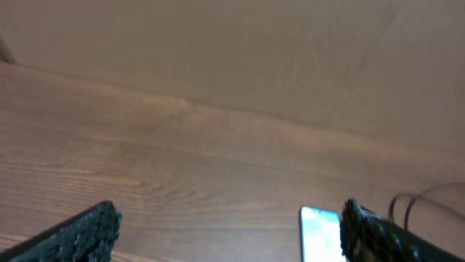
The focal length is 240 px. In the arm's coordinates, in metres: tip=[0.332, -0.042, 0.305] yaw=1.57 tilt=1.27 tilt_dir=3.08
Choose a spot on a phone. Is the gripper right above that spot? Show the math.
Phone: pixel (320, 229)
Spot straight below the gripper: below the picture
Gap right in the picture ~ 0.221 m
Gap up in the picture ~ 0.136 m
Picture right, in the arm's axes = (cos(yaw), sin(yaw)) = (cos(1.57), sin(1.57)) = (0.001, 1.000)
Picture up, in the arm's axes = (-sin(yaw), cos(yaw)) = (-1.000, 0.001)
Move = gap right * picture right + gap up * picture up = 0.221 * (0.001, 1.000) + 0.136 * (-1.000, 0.001) = (-0.136, 0.221) m
Goal = tip + move = (0.332, -0.042) + (-0.136, 0.221) = (0.196, 0.179) m
Length of the move = sqrt((-0.136)**2 + 0.221**2) = 0.259 m
Lined up (within 0.02 m)? 0.259 >= 0.02, so no
